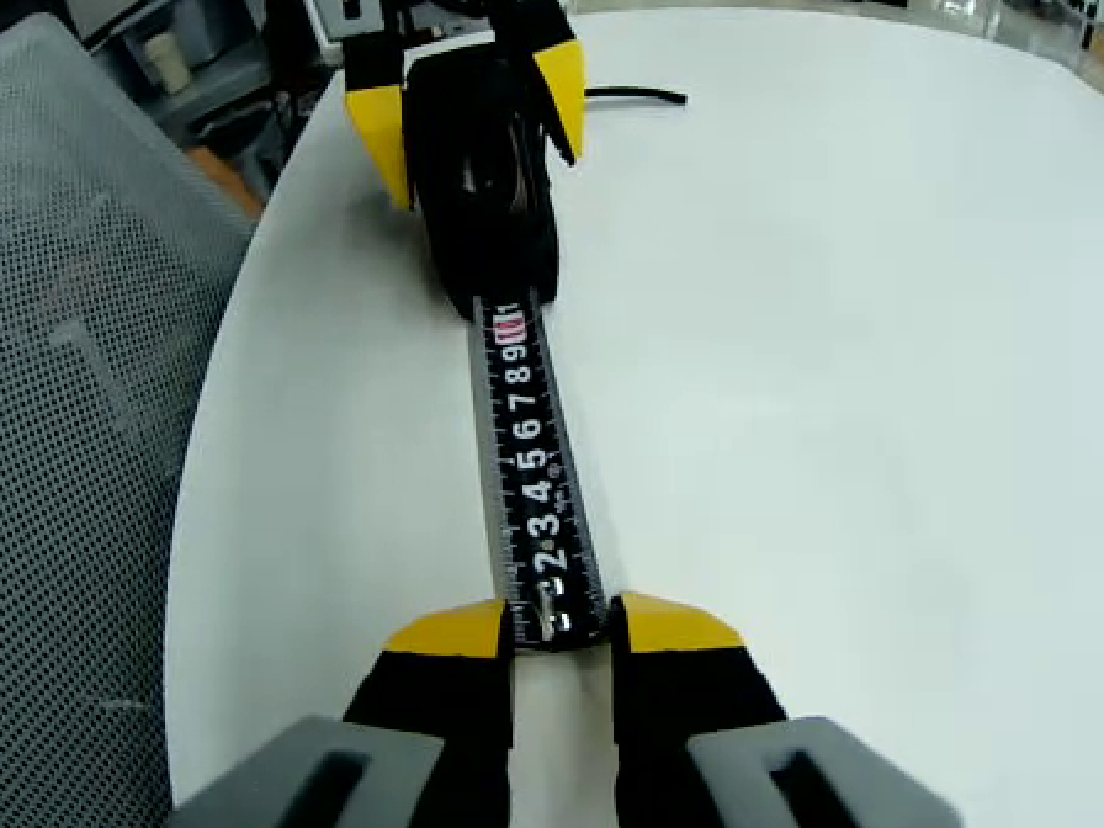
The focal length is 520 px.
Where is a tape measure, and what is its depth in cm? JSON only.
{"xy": [540, 533], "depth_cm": 12.3}
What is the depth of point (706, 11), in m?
0.456
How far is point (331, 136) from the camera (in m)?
0.323
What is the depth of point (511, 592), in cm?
11.3
